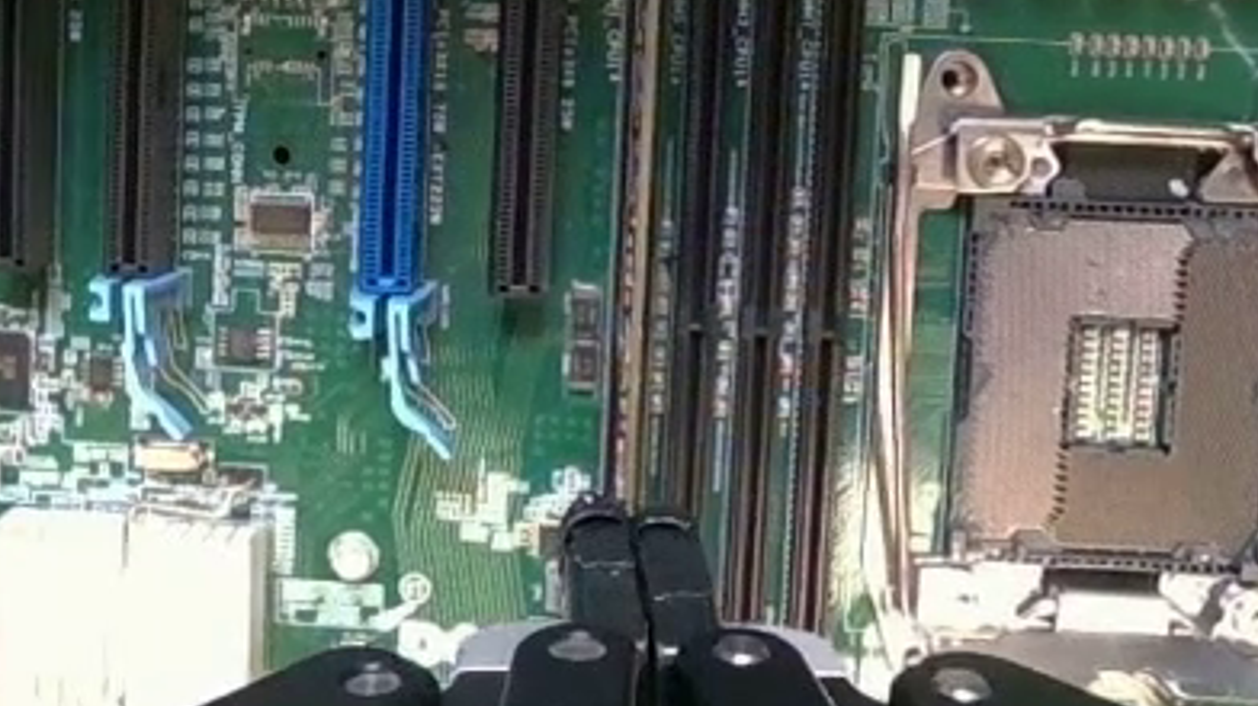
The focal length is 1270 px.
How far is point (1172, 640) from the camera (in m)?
0.20
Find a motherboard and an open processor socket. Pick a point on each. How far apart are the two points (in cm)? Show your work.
Motherboard: pixel (296, 27), depth ≈ 20.6 cm
Open processor socket: pixel (1128, 351), depth ≈ 20.0 cm
Difference across the image ≈ 14.3 cm
Depth difference = 20.6 − 20.0 = 0.6 cm
Total distance = √(difference across the image² + depth difference²) = √(14.3² + 0.6²) = 14.3 cm
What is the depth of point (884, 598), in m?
0.20
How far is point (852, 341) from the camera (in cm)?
20.2
